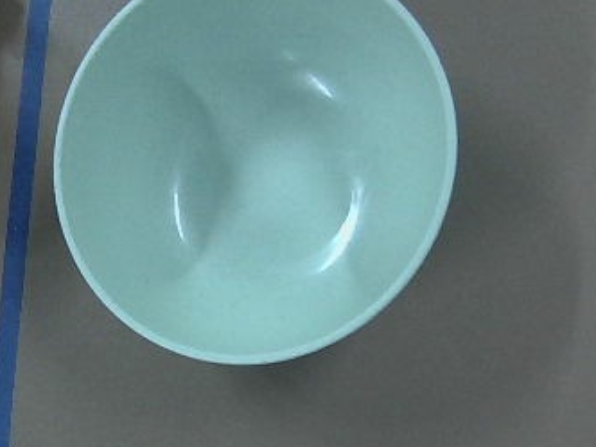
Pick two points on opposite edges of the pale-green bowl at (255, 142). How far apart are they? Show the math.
Real size ≈ 13.4 cm
Opposite edges: (56, 157), (455, 157)
Size in pixels = 455 - 56 = 399 px
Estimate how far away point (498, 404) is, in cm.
30.3
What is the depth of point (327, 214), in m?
0.316
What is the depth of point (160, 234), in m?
0.317
